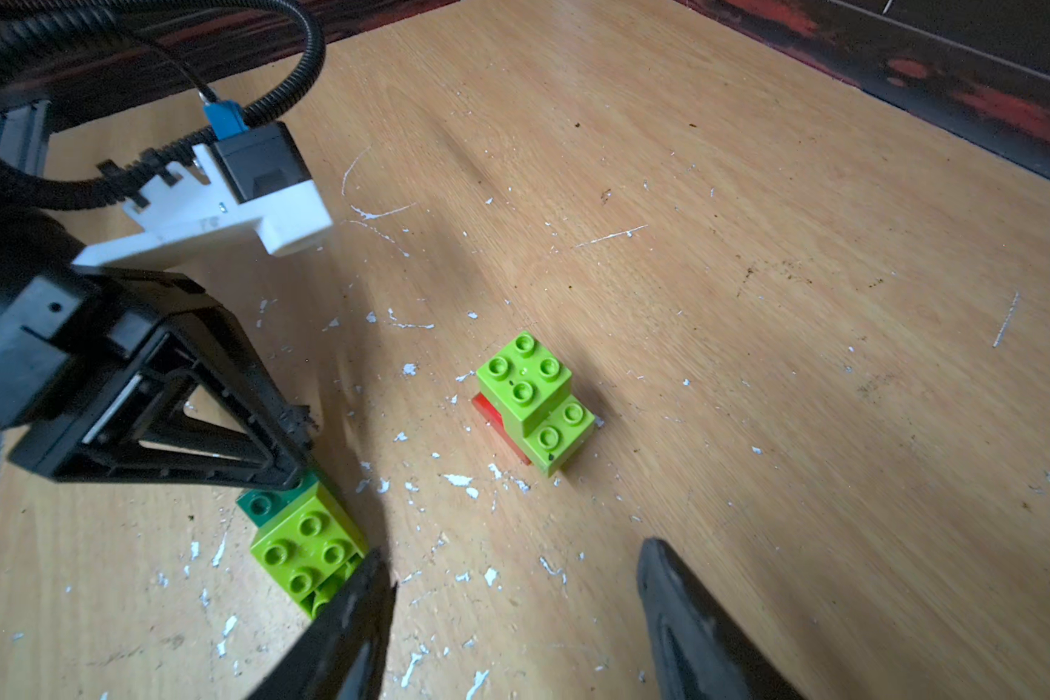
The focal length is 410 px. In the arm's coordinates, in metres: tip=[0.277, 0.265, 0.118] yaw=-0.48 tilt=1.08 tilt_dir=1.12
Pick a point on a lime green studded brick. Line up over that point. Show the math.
Lime green studded brick: pixel (526, 380)
Going straight down, the gripper lands at: (522, 603)
Offset right in the image ≈ 0.004 m
Offset up in the image ≈ 0.074 m
Image right, in the arm's axes = (cos(yaw), sin(yaw)) = (cos(-0.48), sin(-0.48)) = (0.887, -0.462)
Image up, in the arm's axes = (-sin(yaw), cos(yaw)) = (0.462, 0.887)
Move = offset right · image right + offset up · image up = 0.004 · (0.887, -0.462) + 0.074 · (0.462, 0.887) = (0.038, 0.064) m
New position = tip + move = (0.277, 0.265) + (0.038, 0.064) = (0.315, 0.329) m
Length of the move = √(0.038² + 0.064²) = 0.074 m
Lined up before the move (within 0.02 m)? 0.074 ≥ 0.02, so no
